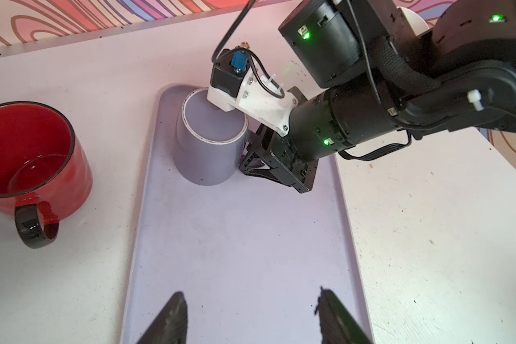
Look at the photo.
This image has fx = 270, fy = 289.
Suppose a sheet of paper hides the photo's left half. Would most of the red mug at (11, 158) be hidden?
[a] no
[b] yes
[b] yes

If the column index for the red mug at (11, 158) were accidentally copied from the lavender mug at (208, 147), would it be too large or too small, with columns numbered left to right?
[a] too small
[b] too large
[b] too large

